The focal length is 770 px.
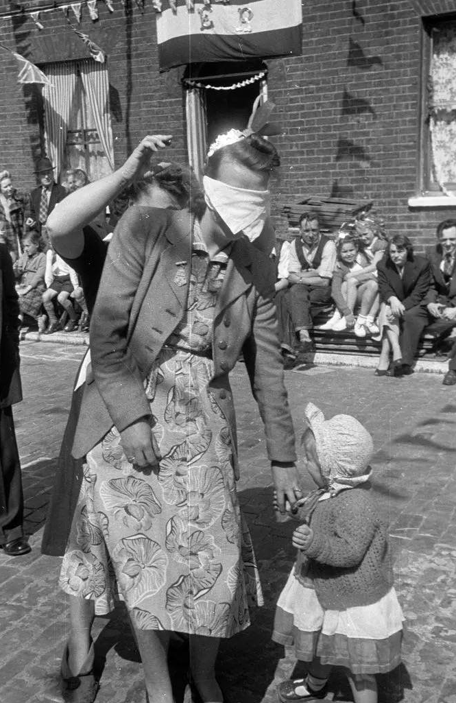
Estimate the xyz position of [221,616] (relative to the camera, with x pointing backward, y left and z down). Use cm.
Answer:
(-256, 2, 89)

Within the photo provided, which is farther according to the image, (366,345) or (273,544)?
(366,345)

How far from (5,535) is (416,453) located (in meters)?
3.06

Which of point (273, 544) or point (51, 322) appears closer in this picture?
point (273, 544)

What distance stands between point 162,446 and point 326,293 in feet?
22.7

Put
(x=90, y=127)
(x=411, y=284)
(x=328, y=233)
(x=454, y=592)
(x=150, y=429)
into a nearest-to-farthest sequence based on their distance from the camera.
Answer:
(x=150, y=429) < (x=454, y=592) < (x=411, y=284) < (x=328, y=233) < (x=90, y=127)

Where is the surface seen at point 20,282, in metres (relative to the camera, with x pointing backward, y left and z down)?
(-11.45, 3.11, -1.03)

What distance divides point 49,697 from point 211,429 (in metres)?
1.33

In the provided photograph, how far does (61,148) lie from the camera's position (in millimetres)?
12194

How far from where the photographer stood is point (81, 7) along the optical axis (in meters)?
11.2

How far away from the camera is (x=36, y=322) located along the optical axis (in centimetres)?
1162

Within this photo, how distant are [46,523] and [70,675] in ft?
1.99

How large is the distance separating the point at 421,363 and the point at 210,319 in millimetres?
6356

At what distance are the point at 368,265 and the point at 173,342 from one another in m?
7.05

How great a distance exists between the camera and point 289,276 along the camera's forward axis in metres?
9.36

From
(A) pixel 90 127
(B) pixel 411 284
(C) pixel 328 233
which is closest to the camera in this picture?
(B) pixel 411 284

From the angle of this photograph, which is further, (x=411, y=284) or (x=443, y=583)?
(x=411, y=284)

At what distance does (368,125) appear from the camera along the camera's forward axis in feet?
32.6

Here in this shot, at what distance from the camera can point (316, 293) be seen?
919 centimetres

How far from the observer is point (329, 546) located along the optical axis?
8.34 ft

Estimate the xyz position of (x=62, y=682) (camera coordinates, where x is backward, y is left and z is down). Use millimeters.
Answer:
(-3003, 655, 1305)

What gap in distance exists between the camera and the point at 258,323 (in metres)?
2.70

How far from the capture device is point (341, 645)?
2629 millimetres
